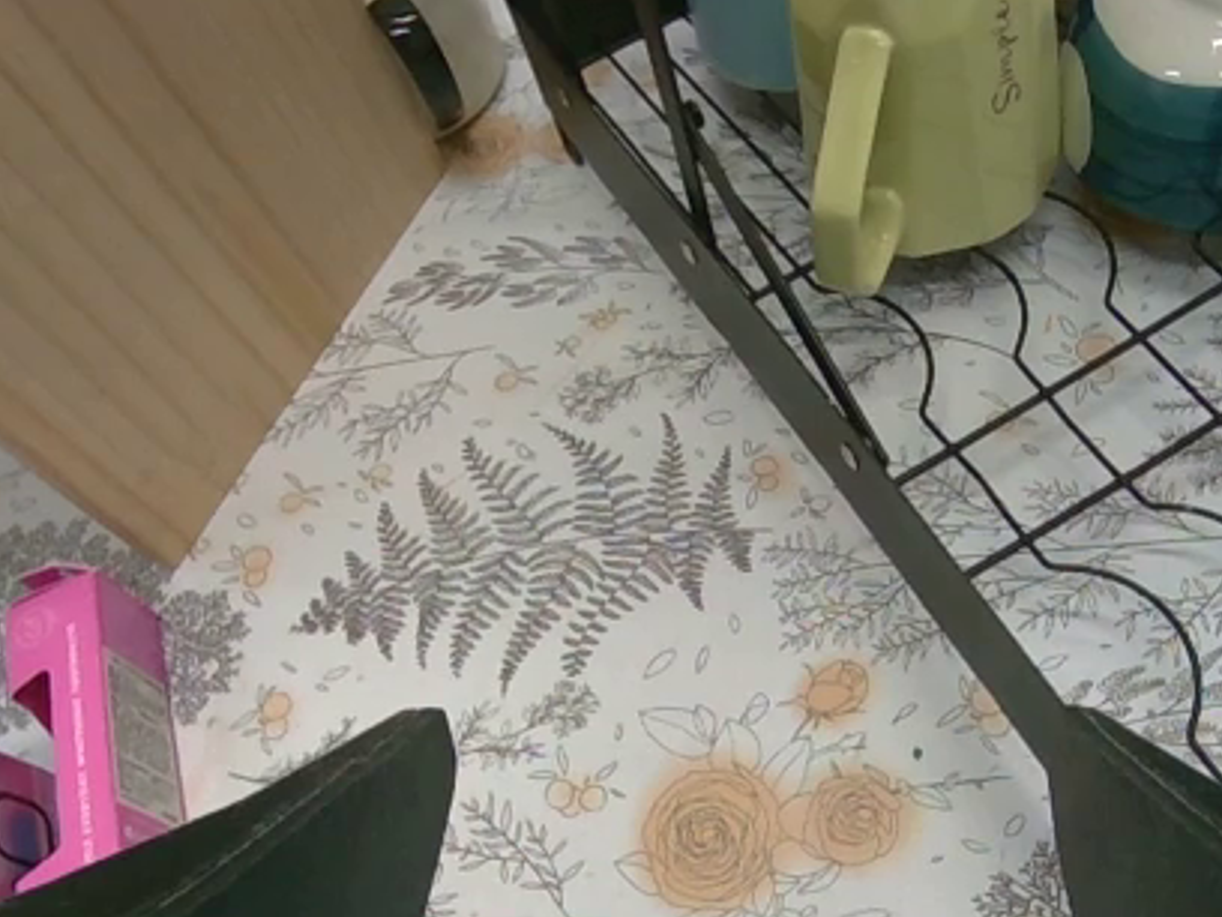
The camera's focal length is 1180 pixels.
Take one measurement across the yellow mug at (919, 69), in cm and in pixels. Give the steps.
True span ≈ 7.5 cm
Opposite edges: (800, 75), (1054, 64)
Span in pixels = √((1054 - 800)² + (75 - 64)²) = 254 px
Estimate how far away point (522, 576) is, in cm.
38.8
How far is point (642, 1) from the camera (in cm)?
29.2
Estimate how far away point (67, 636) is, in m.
0.362
